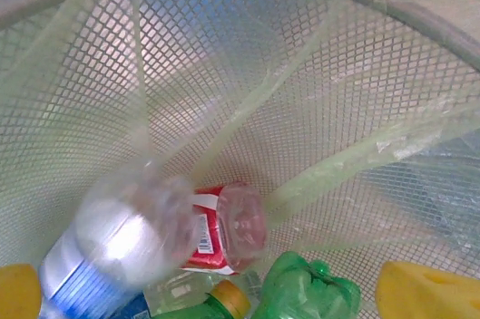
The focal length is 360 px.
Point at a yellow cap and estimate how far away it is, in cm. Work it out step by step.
Location: (225, 292)
Opposite edges: (224, 306), (241, 291)
Size in the image = sqrt((241 - 224)**2 + (306 - 291)**2) = 23 px
Actual size ~ 1.7 cm
Distance from the camera = focal length * actual size / size in the image = 360 * 1.7 / 23 = 26.6 cm
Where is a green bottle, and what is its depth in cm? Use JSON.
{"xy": [304, 317], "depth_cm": 21.8}
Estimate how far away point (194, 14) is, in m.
0.12
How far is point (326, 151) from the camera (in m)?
0.20
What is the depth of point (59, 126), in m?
0.13
